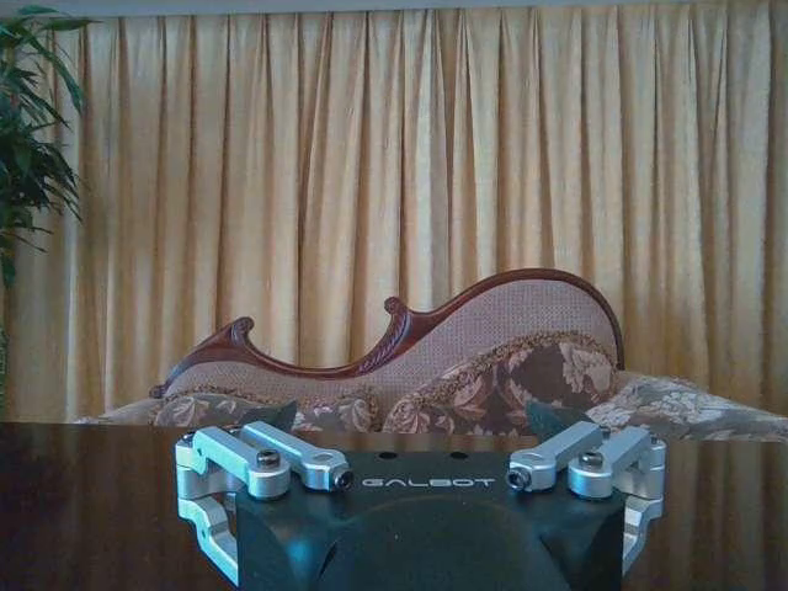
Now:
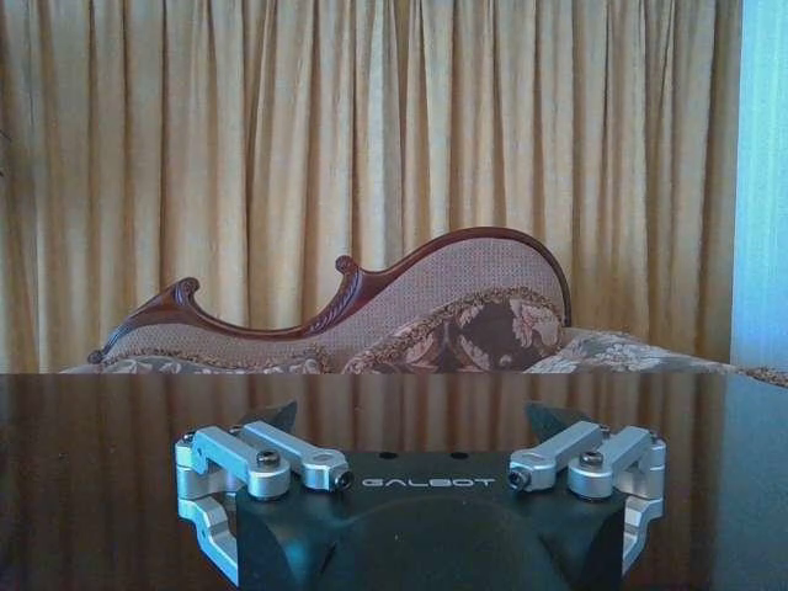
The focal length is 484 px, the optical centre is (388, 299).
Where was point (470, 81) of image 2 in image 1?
[517, 124]
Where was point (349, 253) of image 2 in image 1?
[397, 293]
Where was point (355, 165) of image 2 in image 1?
[403, 207]
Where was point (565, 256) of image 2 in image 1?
[616, 297]
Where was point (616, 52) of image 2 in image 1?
[665, 90]
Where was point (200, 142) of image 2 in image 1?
[256, 187]
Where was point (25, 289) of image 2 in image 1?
[95, 325]
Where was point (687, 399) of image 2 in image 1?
[752, 475]
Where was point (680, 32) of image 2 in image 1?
[733, 68]
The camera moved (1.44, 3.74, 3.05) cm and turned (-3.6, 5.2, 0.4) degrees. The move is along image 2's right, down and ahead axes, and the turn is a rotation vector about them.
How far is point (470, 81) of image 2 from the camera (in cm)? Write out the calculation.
Same point in image 1: (517, 124)
Lens distortion: small
Without the rotation = (517, 124) rotated by (3.6, -5.2, -0.4) degrees = (472, 92)
Shift in y = 92 − 81 = 11 px
Pixels from centre = 92 − 299 = -207 px
Depth = (focal length × move down − pixels from centre × move ahead) / shift = (484 × 3.74 − (-207) × 3.05) / 11 = (1810.16 − (-631.35)) / 11 = 2441.51 / 11 = 222.0 cm
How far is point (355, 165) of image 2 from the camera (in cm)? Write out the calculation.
Same point in image 1: (403, 207)
Lens distortion: small
Without the rotation = (403, 207) rotated by (3.6, -5.2, -0.4) degrees = (358, 175)
Shift in y = 175 − 165 = 10 px
Pixels from centre = 175 − 299 = -124 px
Depth = (focal length × move down − pixels from centre × move ahead) / shift = (484 × 3.74 − (-124) × 3.05) / 10 = (1810.16 − (-378.2)) / 10 = 2188.36 / 10 = 218.8 cm
